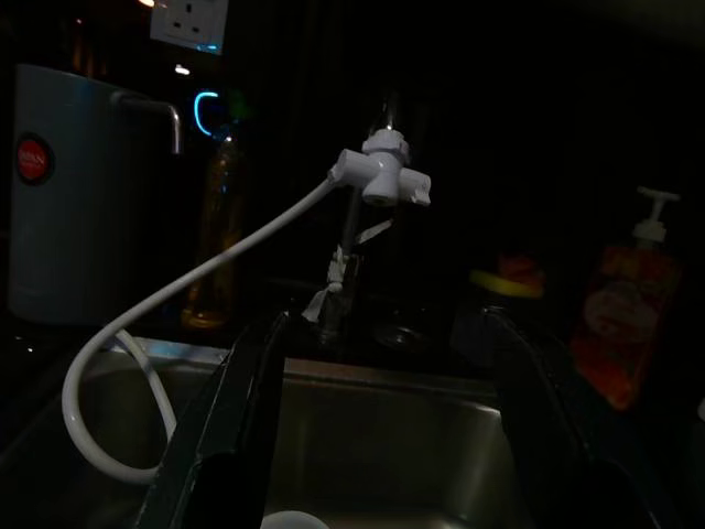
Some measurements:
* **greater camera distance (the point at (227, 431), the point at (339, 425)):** the point at (339, 425)
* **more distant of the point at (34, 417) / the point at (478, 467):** the point at (478, 467)
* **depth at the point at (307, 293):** 58.6 centimetres
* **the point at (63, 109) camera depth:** 38.8 centimetres
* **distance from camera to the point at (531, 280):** 56.9 centimetres
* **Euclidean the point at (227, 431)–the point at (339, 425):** 46.3 centimetres
